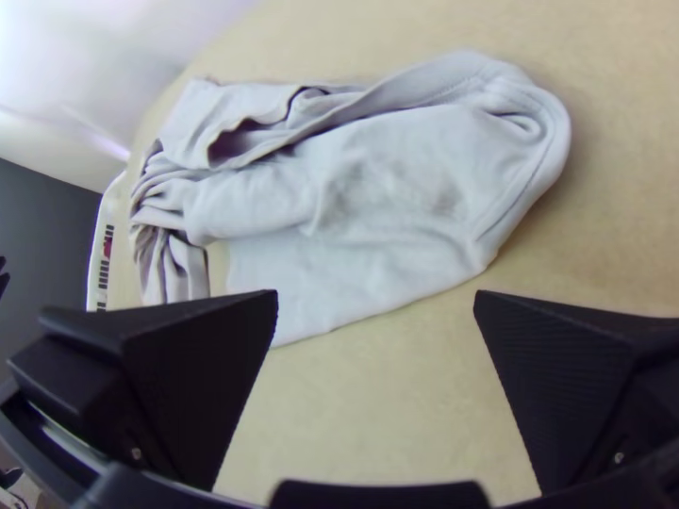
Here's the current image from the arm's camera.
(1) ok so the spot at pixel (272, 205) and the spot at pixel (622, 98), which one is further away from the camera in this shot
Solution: The spot at pixel (272, 205).
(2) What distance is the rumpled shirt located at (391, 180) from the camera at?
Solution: About 158 millimetres.
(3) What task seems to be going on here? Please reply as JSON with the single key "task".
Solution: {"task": "handling a piece of fabric, perhaps to fold or straighten it"}
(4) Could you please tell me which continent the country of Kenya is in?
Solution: Africa
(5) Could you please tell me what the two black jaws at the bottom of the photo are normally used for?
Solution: Gripping and picking up objects
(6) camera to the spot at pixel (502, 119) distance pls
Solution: About 128 millimetres.
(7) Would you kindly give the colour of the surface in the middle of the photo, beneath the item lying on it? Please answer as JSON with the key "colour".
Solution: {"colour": "tan"}
